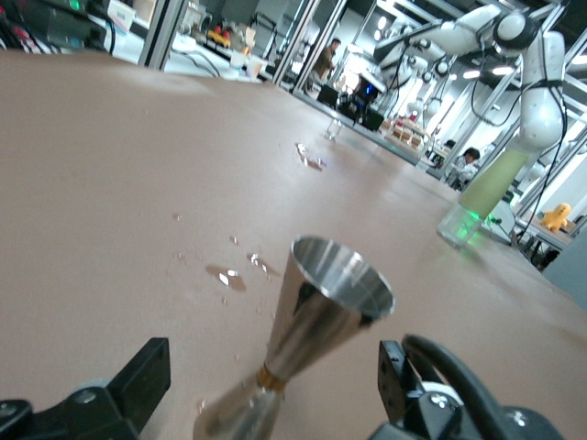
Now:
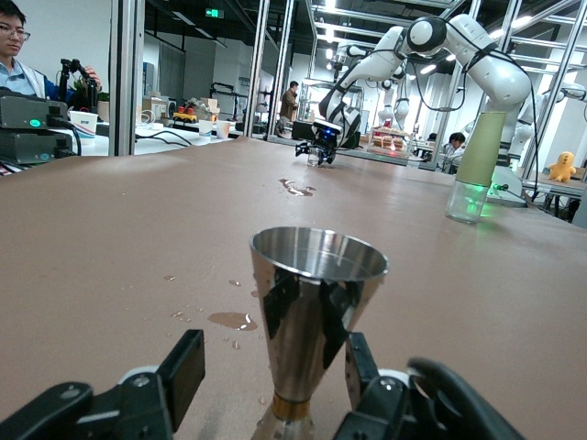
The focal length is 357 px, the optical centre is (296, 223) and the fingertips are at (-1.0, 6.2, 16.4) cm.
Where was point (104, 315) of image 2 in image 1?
[113, 237]
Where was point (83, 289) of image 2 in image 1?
[98, 204]
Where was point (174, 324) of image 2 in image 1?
[175, 264]
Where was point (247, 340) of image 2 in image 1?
[234, 299]
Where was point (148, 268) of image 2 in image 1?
[159, 200]
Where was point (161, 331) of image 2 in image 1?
[163, 268]
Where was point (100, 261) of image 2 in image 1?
[116, 180]
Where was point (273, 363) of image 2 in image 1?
[273, 343]
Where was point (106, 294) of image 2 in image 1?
[118, 216]
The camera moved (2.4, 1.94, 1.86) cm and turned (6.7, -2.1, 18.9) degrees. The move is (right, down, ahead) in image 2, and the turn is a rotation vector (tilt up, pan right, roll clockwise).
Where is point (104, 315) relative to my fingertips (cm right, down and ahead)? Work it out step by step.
Match in image 1: (113, 237)
Lens distortion: small
Without the rotation = (113, 237) rotated by (-6.7, 2.1, -18.9) degrees = (147, 335)
Disparity in x = 147 − 104 = 43 px
Pixels from centre = 147 − 296 = -149 px
Depth = (focal length × move right − pixels from centre × move ahead) ÷ disparity = (357 × 2.4 − (-149) × 1.86) ÷ 43 = (856.8 − (-277.14)) ÷ 43 = 1133.94 ÷ 43 = 26.4 cm
Right of the camera ≈ -14.4 cm
Down from the camera ≈ 6.8 cm
Offset = (right, down, depth) − fingertips = (-14.4, 6.8, 26.4) − (-1.0, 6.2, 16.4) = (-13.4, 0.6, 10.0) cm
Would closing now pinch that exact spot? no
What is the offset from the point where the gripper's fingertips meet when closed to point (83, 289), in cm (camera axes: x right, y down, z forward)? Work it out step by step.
Match in image 1: (98, 204)
Lens distortion: small
Without the rotation = (98, 204) rotated by (-6.7, 2.1, -18.9) degrees = (124, 308)
Disparity in x = 124 − 83 = 41 px
Pixels from centre = 124 − 296 = -172 px
Depth = (focal length × move right − pixels from centre × move ahead) ÷ disparity = (357 × 2.4 − (-172) × 1.86) ÷ 41 = (856.8 − (-319.92)) ÷ 41 = 1176.72 ÷ 41 = 28.7 cm
Right of the camera = (x − centre x) × depth ÷ focal length = (83 − 296) × 28.7 ÷ 357 = -17.1 cm
Down from the camera = (y − centre y) × depth ÷ focal length = (289 − 223) × 28.7 ÷ 357 = 5.3 cm
Offset = (right, down, depth) − fingertips = (-17.1, 5.3, 28.7) − (-1.0, 6.2, 16.4) = (-16.1, -0.9, 12.3) cm
Would closing now pinch that exact spot? no
